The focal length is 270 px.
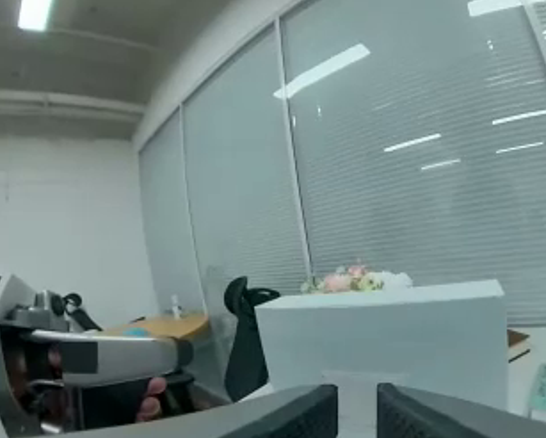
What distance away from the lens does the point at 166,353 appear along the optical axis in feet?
0.556

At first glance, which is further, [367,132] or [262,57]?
[262,57]

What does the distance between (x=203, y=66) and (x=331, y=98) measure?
128.8 cm

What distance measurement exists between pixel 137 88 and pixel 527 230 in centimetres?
390.3

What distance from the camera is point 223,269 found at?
6.006 ft

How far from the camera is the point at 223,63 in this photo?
5.875 feet

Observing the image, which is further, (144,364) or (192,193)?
(192,193)

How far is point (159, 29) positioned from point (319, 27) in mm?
2526

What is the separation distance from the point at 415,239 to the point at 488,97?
1.930 ft

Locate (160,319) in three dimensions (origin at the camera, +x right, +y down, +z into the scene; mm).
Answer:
(-927, 772, 2104)

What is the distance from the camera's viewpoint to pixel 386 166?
3.249 feet

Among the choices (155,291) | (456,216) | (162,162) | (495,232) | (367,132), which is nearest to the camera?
(495,232)

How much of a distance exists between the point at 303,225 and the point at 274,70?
88.0 cm

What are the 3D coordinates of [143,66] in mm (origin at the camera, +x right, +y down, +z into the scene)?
(-1624, -1809, 3106)

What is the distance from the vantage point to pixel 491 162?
0.701 m

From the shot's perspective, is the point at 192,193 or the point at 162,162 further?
the point at 162,162

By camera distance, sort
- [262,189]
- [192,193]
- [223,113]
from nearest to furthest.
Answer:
[262,189]
[223,113]
[192,193]

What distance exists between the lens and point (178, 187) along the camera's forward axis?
2.258 m

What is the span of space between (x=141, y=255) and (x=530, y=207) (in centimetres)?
319.2

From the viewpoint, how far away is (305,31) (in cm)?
130.0

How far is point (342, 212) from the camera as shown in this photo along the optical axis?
1147mm

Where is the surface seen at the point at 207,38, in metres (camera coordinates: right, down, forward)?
(-0.572, -1.397, 2.001)

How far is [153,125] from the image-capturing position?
2.673 meters
